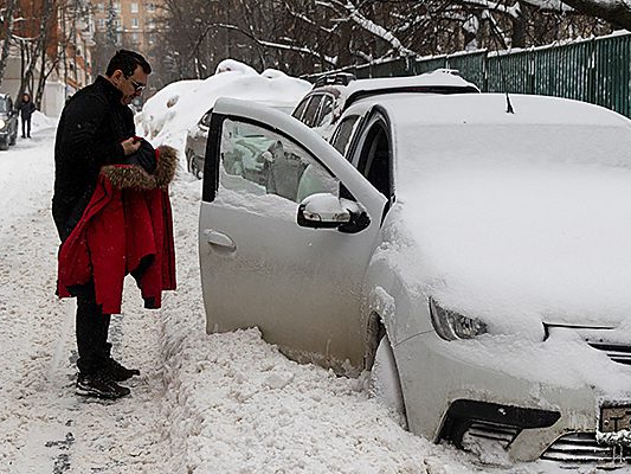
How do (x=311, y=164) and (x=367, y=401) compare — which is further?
(x=311, y=164)

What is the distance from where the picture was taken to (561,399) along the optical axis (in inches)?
145

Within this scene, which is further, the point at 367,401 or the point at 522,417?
the point at 367,401

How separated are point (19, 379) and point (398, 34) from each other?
54.7 ft

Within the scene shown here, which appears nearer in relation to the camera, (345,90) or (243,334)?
(243,334)

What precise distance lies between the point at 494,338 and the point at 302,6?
2709cm

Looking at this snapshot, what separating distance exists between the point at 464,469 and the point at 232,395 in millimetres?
1483

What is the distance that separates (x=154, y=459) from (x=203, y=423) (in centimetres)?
41

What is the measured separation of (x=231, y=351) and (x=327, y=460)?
1.67 m

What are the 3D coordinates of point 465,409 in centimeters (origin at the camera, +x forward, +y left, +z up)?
(382, -58, -67)

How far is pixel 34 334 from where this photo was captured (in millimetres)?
7194

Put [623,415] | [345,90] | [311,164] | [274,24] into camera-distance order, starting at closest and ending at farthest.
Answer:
[623,415], [311,164], [345,90], [274,24]

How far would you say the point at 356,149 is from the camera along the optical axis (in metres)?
5.77

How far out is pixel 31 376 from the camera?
20.1ft

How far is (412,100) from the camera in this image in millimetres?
5808

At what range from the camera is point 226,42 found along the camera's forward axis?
5039cm

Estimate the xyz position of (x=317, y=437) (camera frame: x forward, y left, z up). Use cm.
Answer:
(411, -1, -84)

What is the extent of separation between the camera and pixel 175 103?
31829 mm

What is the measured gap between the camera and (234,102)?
5.78 m

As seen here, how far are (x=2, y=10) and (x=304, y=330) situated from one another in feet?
170

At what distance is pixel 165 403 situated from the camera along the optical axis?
18.0 ft

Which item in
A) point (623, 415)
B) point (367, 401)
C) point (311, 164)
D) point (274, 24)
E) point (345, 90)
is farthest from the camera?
point (274, 24)

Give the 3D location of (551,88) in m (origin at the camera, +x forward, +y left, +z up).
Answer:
(14.60, -3.50, 2.20)
